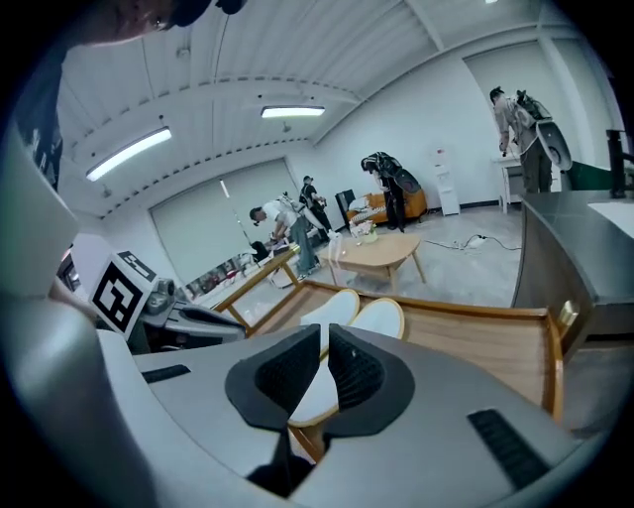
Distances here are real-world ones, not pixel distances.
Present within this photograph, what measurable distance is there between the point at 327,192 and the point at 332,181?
0.380 metres

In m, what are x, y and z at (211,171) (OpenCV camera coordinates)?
(-2.419, -1.760, 2.516)

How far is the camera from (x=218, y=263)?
2.913 metres

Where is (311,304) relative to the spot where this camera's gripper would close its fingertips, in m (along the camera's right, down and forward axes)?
(-0.033, 0.099, 0.329)

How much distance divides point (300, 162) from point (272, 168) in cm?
77.5

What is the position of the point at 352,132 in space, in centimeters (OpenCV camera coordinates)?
(63.0, -278.8, 287.7)

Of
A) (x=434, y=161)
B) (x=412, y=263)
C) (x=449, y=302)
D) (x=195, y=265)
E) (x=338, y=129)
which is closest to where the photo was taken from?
(x=449, y=302)

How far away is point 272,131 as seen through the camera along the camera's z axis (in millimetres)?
2646

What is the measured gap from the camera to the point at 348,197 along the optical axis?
3.712 meters

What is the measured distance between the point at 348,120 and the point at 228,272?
433.2cm

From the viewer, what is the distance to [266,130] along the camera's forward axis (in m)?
2.509

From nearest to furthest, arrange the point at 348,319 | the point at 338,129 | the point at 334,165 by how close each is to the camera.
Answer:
the point at 348,319, the point at 338,129, the point at 334,165

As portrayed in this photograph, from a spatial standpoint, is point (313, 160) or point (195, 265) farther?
point (313, 160)

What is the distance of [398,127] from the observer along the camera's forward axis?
216.6 cm

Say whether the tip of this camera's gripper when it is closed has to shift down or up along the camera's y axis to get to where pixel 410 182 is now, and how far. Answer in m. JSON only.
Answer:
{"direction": "up", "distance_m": 1.217}

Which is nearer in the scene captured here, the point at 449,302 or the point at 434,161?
the point at 449,302

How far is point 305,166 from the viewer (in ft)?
12.368

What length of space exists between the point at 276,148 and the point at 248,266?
9.853ft

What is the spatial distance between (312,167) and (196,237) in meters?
3.420

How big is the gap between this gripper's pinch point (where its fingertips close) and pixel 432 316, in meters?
0.229

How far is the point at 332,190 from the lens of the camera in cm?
423.8

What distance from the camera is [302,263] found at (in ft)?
7.804

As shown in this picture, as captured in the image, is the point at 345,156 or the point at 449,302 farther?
the point at 345,156

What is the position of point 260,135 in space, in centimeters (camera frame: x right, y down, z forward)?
(-138.3, -252.4, 257.1)

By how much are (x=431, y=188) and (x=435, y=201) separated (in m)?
0.282

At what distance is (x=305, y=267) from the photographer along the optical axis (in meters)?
2.391

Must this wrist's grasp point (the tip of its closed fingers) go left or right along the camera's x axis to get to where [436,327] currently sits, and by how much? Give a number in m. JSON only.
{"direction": "right", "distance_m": 0.188}
